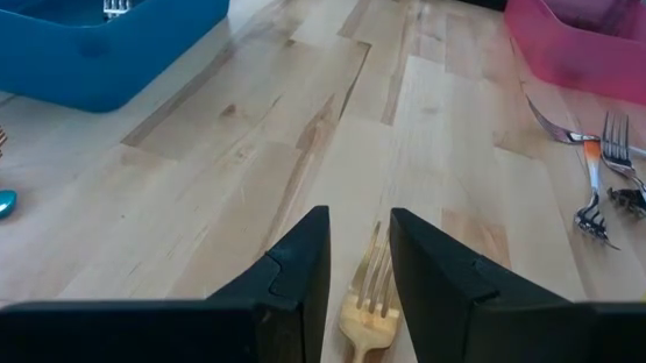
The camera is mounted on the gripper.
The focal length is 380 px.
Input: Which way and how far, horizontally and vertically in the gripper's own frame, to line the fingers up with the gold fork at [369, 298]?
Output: 1.1 cm right; 7.8 cm down
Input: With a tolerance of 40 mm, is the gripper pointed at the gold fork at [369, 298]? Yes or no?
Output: No
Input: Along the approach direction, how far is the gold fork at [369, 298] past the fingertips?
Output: Approximately 5.9 cm
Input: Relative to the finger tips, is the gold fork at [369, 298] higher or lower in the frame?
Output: Lower
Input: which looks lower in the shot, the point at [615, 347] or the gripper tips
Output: The point at [615, 347]
